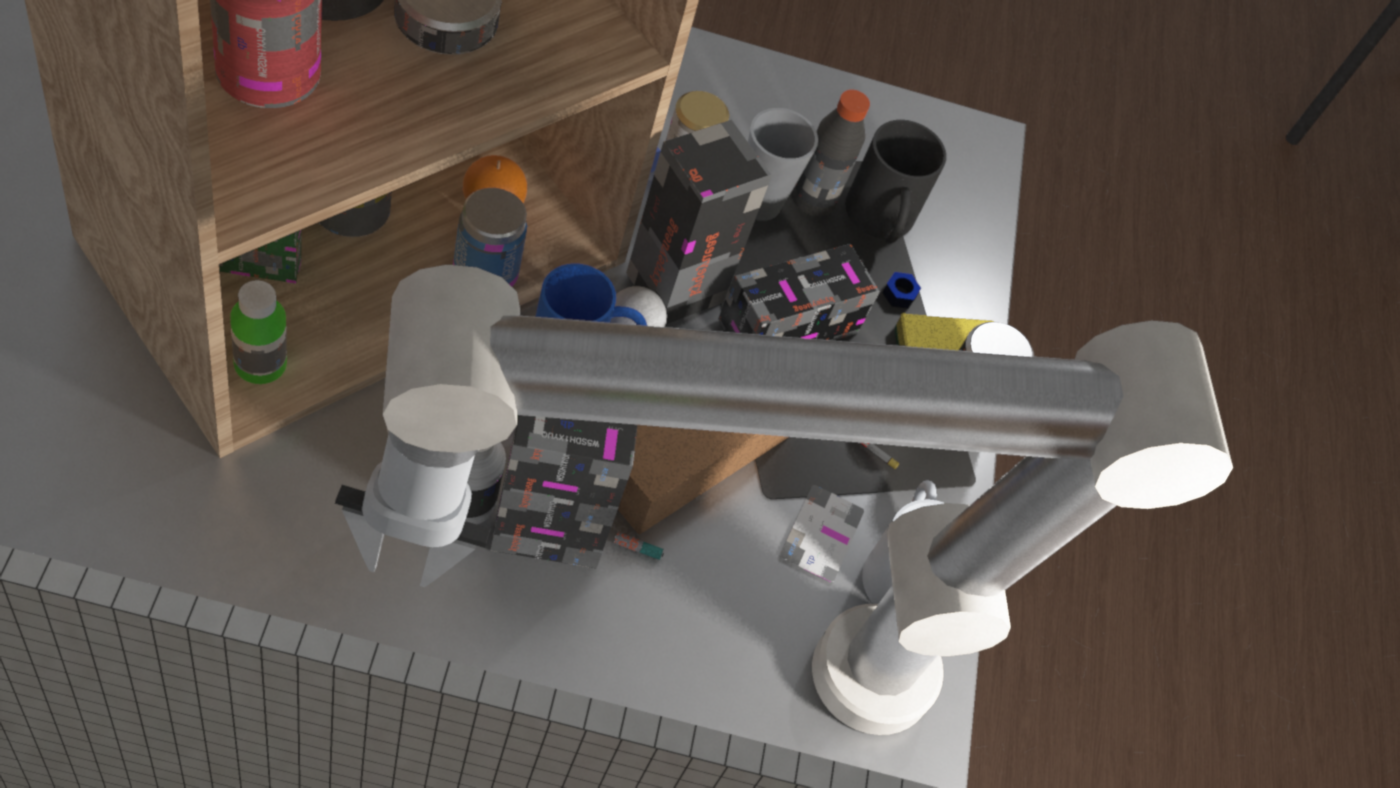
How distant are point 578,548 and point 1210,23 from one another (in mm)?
2272

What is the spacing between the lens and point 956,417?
38.69 inches

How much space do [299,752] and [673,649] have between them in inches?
16.28

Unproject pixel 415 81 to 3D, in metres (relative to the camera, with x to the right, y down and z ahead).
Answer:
(-0.227, -0.249, 1.249)

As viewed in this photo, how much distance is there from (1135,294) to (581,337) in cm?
189.6

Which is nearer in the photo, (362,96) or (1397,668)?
(362,96)

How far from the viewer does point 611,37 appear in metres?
1.319

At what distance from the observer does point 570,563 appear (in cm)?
136.9

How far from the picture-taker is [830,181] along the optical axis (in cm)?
159.3

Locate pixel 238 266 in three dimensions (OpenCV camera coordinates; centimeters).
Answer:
(-42.1, -11.6, 143.1)

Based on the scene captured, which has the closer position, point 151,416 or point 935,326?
point 151,416

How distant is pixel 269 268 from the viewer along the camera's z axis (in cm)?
143.2

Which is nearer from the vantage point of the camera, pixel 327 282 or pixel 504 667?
pixel 504 667

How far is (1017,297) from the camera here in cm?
263.4

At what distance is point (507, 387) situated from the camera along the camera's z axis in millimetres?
985

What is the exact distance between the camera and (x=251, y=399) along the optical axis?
1378 mm

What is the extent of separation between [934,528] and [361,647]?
1.576 feet
